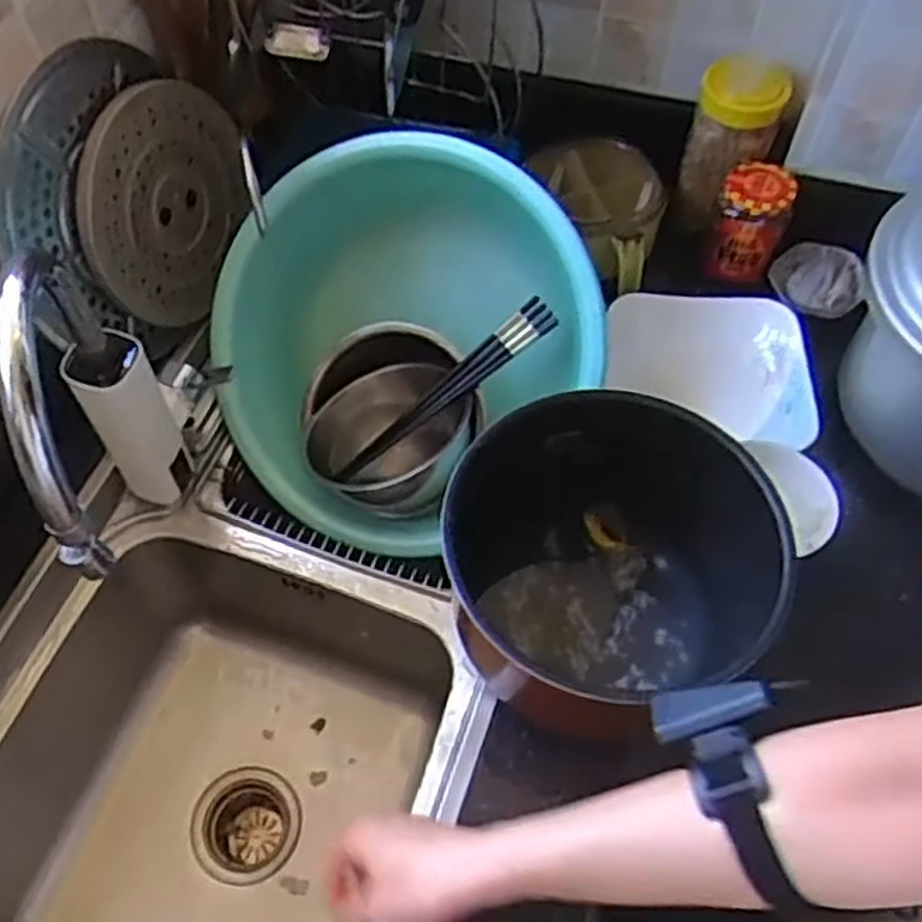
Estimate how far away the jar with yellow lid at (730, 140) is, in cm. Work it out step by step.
Opposite edges: (761, 58), (691, 222)
True span ≈ 18.0 cm
Span in the image = √((761 − 691)² + (222 − 58)²) = 178 px
Focal length ≈ 870 px
Distance from the camera = focal length × true span ÷ span in the image = 870 × 18.0 ÷ 178 = 88.0 cm
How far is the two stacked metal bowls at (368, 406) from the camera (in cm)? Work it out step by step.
Opposite edges: (391, 323), (391, 516)
True span ≈ 18.9 cm
Span in the image = 516 − 323 = 193 px
Distance from the camera = focal length × true span ÷ span in the image = 870 × 18.9 ÷ 193 = 85.2 cm
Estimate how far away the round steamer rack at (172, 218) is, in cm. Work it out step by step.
Opposite edges: (161, 78), (161, 328)
True span ≈ 23.9 cm
Span in the image = 328 − 78 = 250 px
Distance from the camera = focal length × true span ÷ span in the image = 870 × 23.9 ÷ 250 = 83.2 cm
